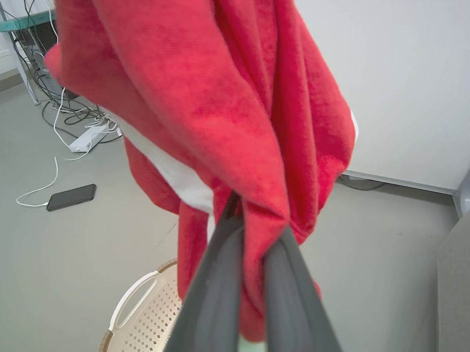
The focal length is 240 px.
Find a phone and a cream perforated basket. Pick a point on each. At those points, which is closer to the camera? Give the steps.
Phone: at (71, 196), depth ≈ 86.5 cm
Cream perforated basket: at (137, 311), depth ≈ 42.7 cm
Depths: 42.7 < 86.5
Answer: cream perforated basket
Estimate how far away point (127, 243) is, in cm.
69.9
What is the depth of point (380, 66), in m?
0.53
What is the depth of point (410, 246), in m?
0.61
